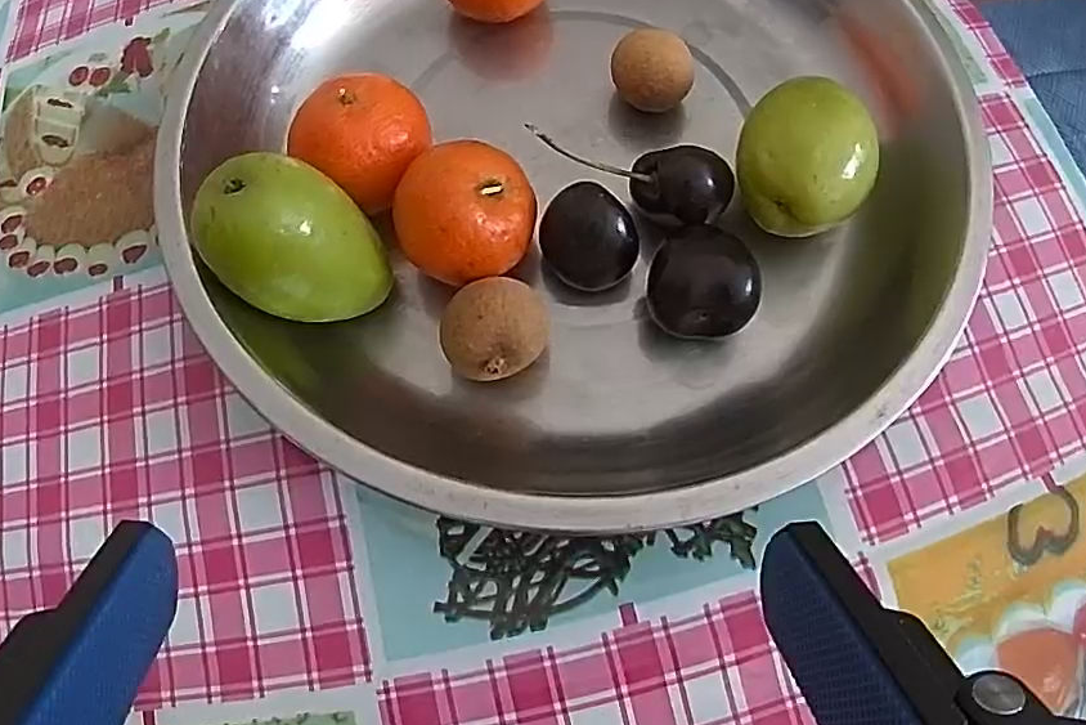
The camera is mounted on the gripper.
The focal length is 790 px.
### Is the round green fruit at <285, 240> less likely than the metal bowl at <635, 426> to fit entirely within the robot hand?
no

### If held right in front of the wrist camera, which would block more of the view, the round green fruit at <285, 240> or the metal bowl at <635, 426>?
the metal bowl

